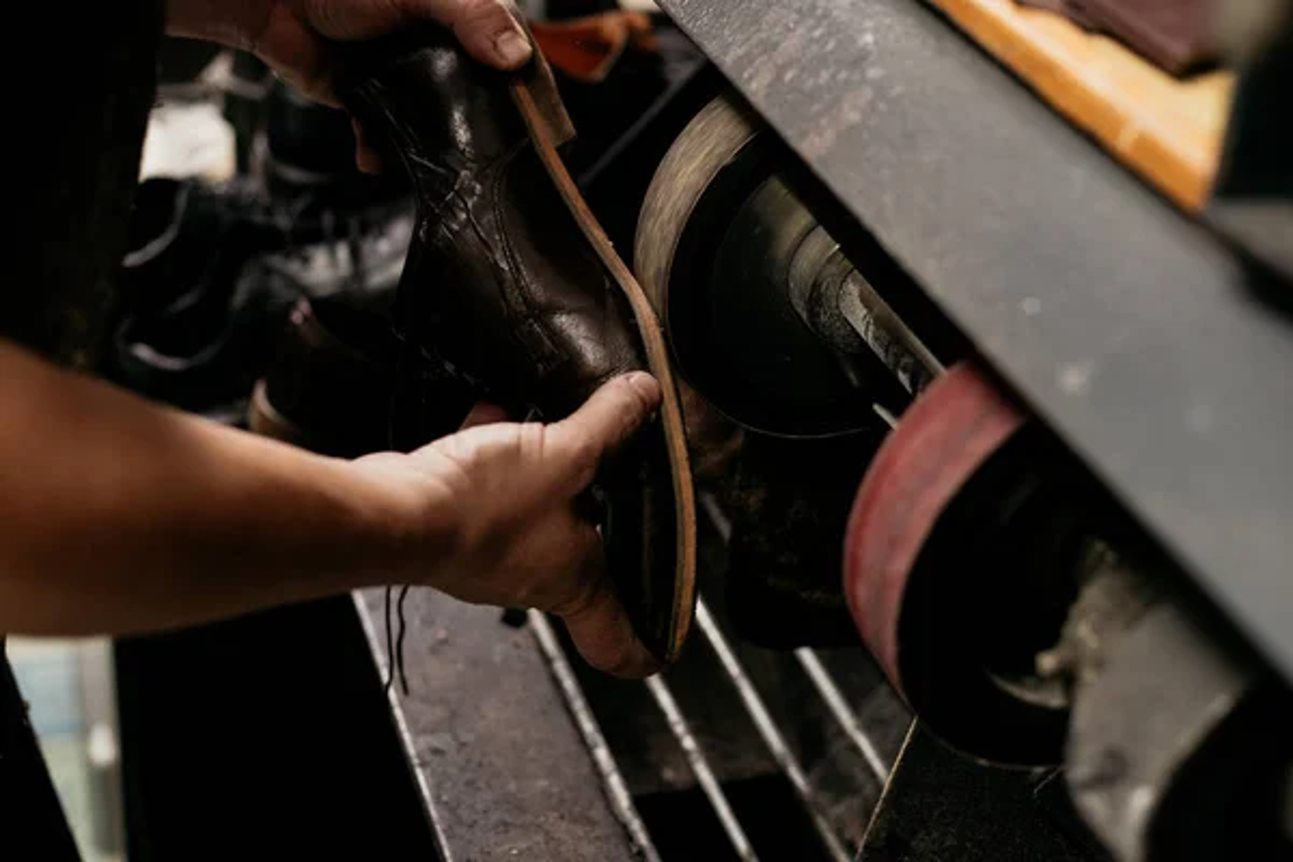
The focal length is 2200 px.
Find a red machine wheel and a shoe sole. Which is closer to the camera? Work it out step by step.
Red machine wheel: at (914, 498), depth ≈ 82.3 cm
Shoe sole: at (645, 317), depth ≈ 101.5 cm
Comparison: 82.3 < 101.5
Closer: red machine wheel
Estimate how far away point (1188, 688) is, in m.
0.732
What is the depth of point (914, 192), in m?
0.820
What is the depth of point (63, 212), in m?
0.855
